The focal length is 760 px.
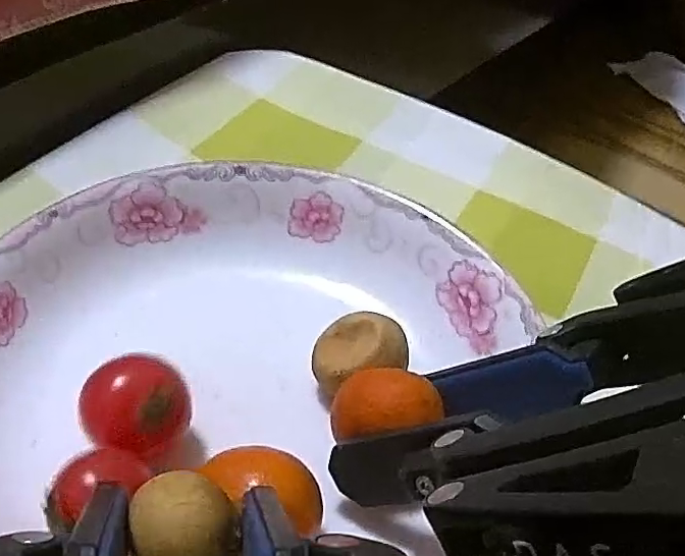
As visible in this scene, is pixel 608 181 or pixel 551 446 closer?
pixel 551 446

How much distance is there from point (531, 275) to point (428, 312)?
0.211ft

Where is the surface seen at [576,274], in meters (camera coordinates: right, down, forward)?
(0.093, -0.002, 0.290)

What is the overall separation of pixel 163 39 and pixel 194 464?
22.3cm

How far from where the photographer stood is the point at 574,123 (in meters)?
1.026

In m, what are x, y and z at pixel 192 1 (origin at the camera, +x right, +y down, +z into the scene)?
(-0.070, -0.139, 0.356)

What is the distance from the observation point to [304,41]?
1.456 feet

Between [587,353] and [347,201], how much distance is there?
0.367ft

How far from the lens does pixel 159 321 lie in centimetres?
24.0

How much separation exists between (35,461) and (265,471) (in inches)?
2.76

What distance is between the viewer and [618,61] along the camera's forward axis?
1219 millimetres

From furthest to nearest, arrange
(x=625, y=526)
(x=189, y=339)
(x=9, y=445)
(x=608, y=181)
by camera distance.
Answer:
(x=608, y=181) > (x=189, y=339) > (x=9, y=445) > (x=625, y=526)

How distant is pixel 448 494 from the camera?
0.130 m

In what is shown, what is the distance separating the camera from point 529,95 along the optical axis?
1.074 metres

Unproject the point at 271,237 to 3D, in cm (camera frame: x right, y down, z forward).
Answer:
(-2.5, -1.4, 26.4)

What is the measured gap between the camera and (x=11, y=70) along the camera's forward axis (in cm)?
28.3

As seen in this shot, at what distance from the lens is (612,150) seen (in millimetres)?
982

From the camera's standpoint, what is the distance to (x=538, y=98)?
42.09 inches

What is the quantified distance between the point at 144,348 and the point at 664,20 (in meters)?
1.294

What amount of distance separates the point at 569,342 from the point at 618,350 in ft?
0.042

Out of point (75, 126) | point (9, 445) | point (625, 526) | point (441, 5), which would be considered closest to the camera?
point (625, 526)

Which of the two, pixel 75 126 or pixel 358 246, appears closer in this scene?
pixel 358 246

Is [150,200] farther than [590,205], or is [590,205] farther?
[590,205]
